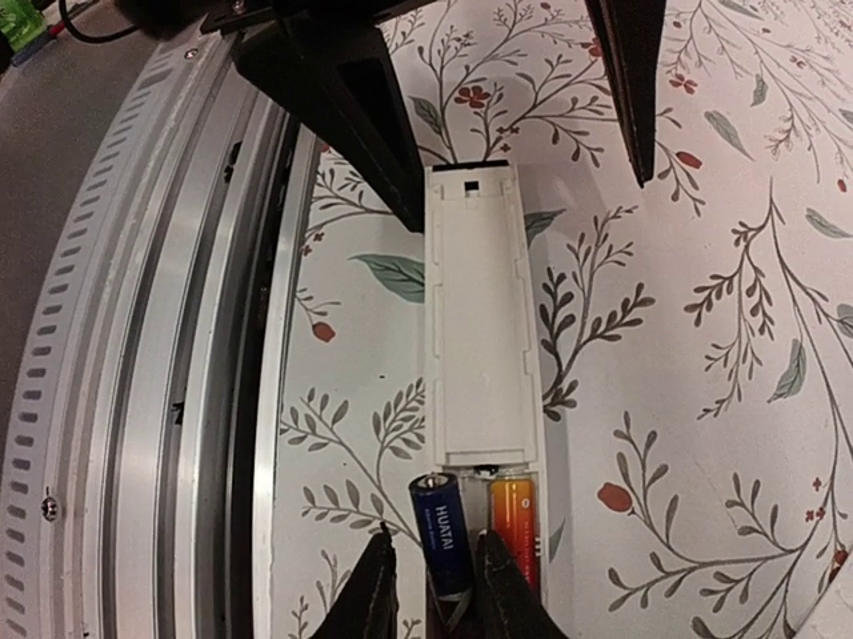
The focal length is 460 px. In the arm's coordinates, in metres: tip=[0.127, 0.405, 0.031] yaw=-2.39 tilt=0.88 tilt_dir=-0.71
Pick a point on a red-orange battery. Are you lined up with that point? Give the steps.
Red-orange battery: pixel (513, 495)
Spot straight below the gripper: (434, 548)
Gap right in the picture ≈ 0.019 m
Gap up in the picture ≈ 0.011 m
Picture right, in the arm's axes = (cos(yaw), sin(yaw)) = (cos(-2.39), sin(-2.39)) = (-0.731, -0.683)
Picture up, in the arm's axes = (-sin(yaw), cos(yaw)) = (0.683, -0.731)
Move = gap right × picture right + gap up × picture up = 0.019 × (-0.731, -0.683) + 0.011 × (0.683, -0.731) = (-0.006, -0.021) m
New position = tip + move = (0.127, 0.405) + (-0.006, -0.021) = (0.121, 0.384) m
Distance to move = √((-0.006)² + (-0.021)²) = 0.022 m
Lined up (within 0.02 m)? 0.022 ≥ 0.02, so no
